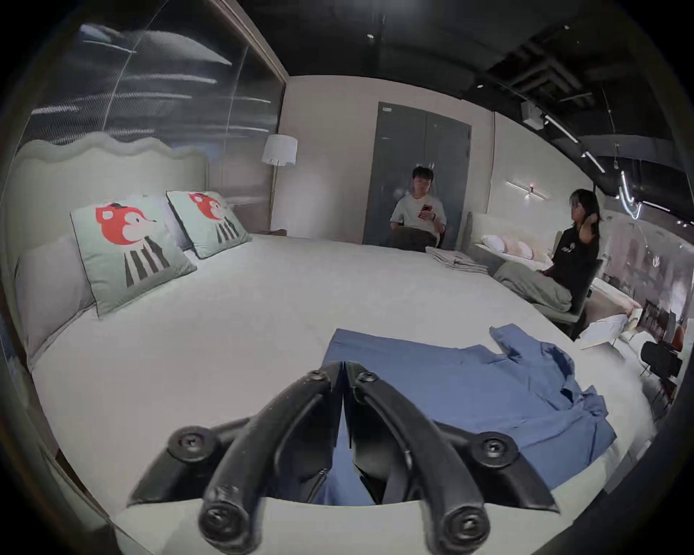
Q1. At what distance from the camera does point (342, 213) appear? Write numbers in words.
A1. Two hundred seventy-seven centimetres

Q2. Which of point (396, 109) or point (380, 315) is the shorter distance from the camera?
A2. Point (380, 315)

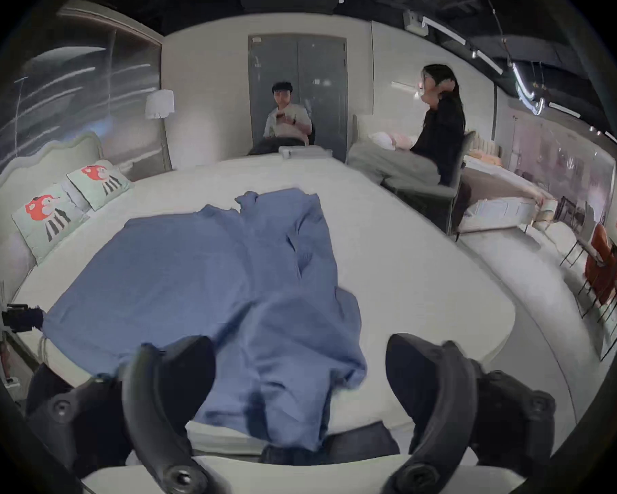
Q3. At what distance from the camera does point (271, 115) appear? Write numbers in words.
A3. One hundred seventy-one centimetres

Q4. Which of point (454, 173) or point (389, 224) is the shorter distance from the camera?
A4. Point (389, 224)

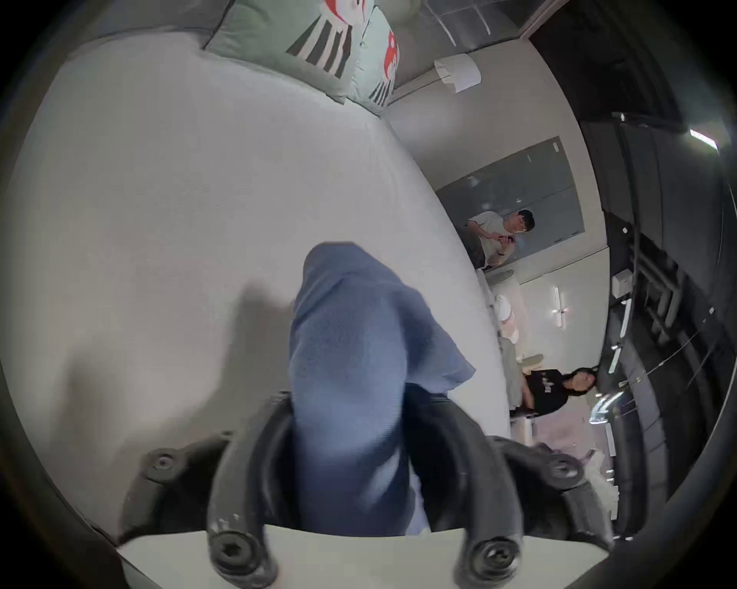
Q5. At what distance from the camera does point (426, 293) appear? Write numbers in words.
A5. Thirty-eight centimetres

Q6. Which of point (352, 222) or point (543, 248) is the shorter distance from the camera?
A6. Point (352, 222)

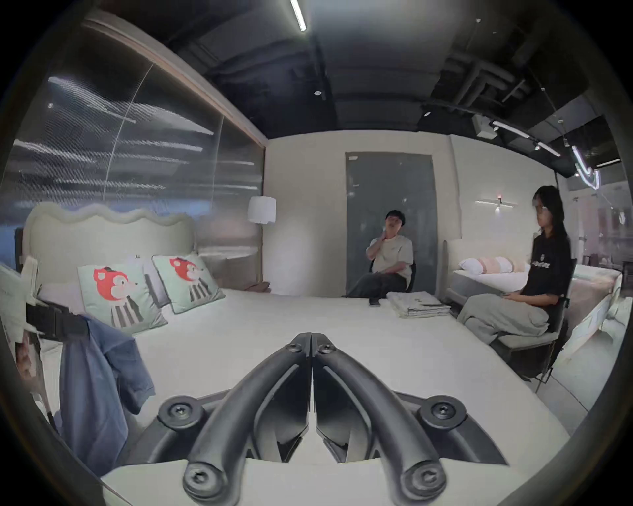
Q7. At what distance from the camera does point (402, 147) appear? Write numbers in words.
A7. Two hundred fifty-one centimetres

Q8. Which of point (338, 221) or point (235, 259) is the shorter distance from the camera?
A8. Point (235, 259)

